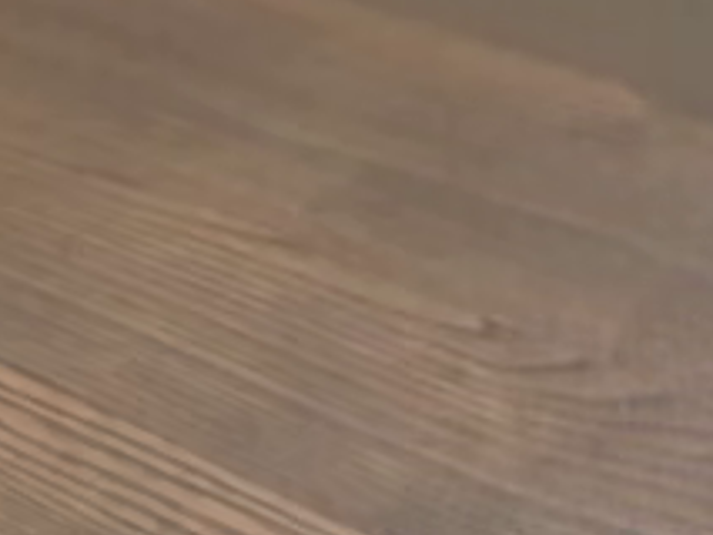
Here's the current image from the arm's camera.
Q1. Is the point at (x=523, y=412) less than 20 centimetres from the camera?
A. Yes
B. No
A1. B. No

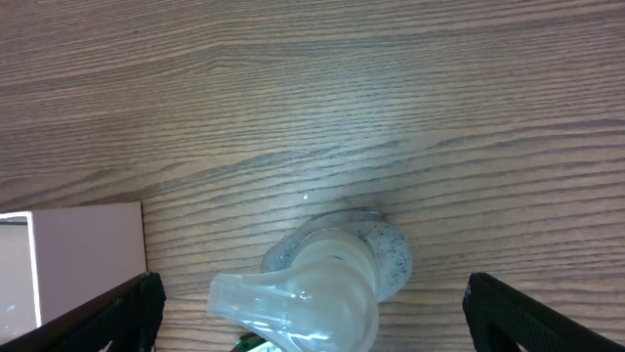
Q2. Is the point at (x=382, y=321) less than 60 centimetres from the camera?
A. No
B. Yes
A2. B. Yes

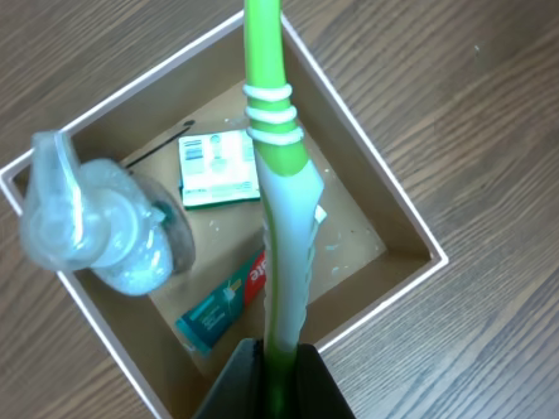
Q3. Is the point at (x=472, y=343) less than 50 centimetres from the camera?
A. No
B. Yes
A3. B. Yes

